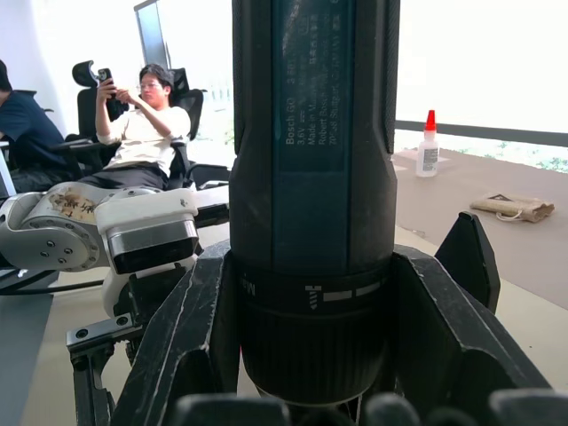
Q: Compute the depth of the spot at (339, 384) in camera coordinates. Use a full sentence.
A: The z-distance from the camera to the spot at (339, 384) is 3.1 in.
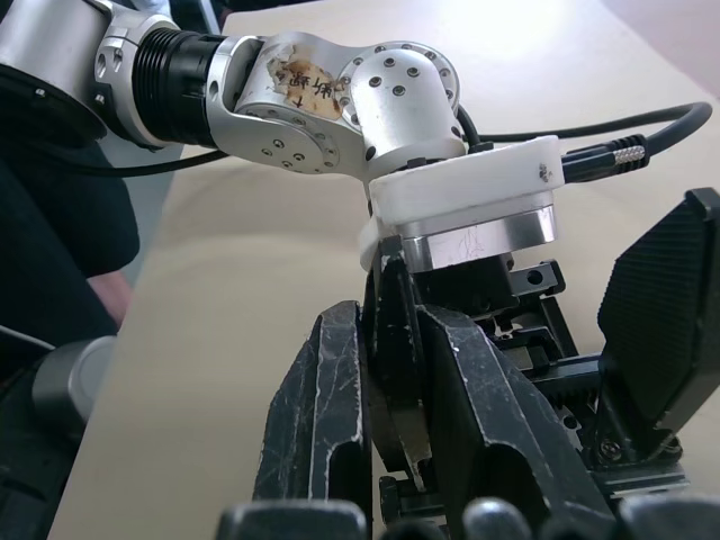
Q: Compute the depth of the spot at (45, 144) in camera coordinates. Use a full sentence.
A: The z-distance from the camera to the spot at (45, 144) is 10.0 in.
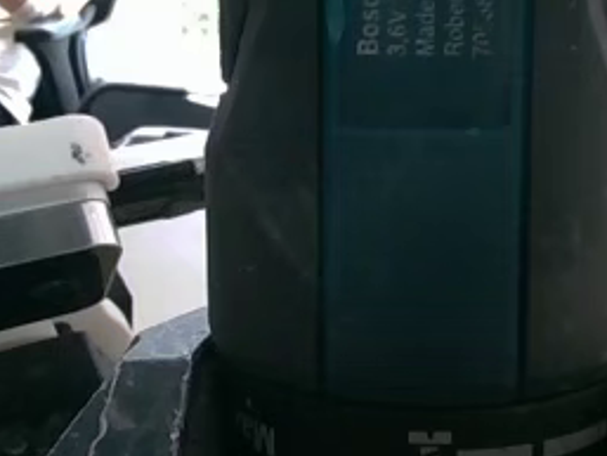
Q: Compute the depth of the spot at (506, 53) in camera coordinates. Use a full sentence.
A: The z-distance from the camera to the spot at (506, 53) is 2.6 in.
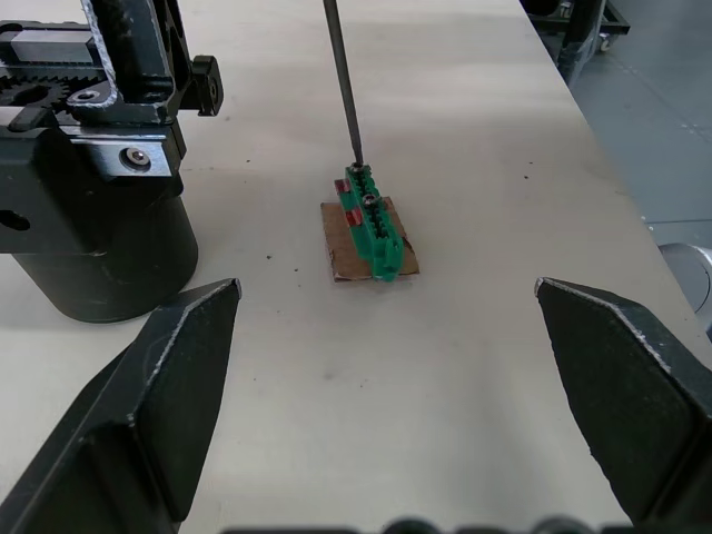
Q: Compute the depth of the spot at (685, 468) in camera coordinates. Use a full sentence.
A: The z-distance from the camera to the spot at (685, 468) is 2.4 in.
